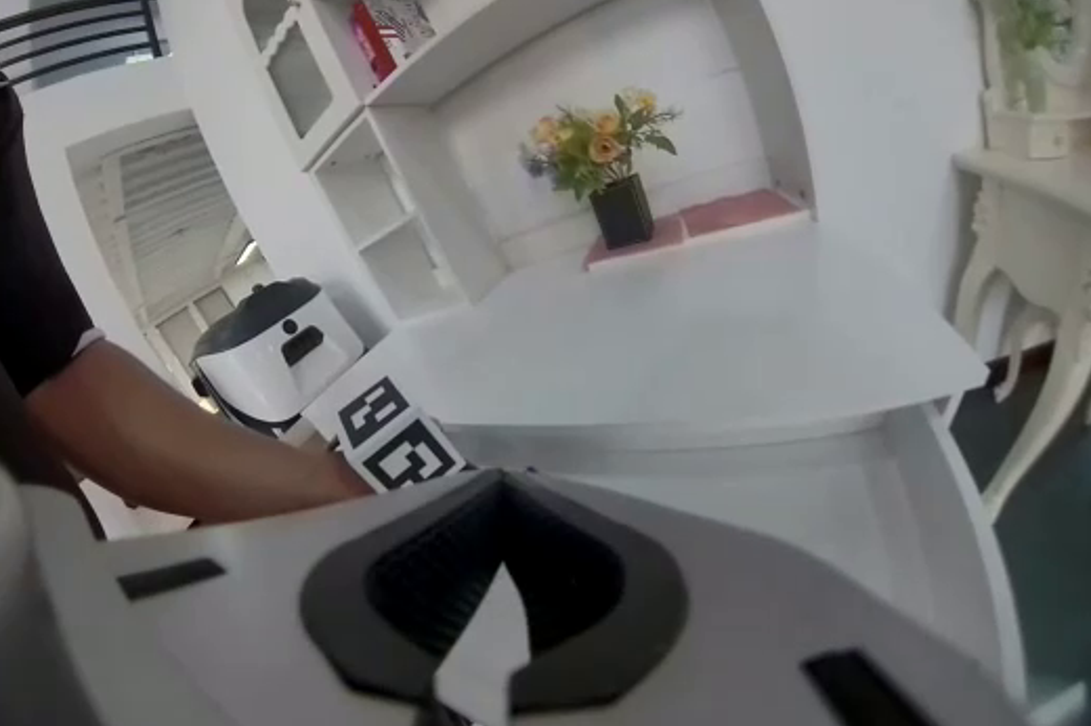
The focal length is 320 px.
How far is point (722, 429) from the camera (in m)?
0.219
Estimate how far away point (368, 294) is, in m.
1.233
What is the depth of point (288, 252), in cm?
134.5
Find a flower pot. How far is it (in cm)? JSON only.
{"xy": [622, 208], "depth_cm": 55.2}
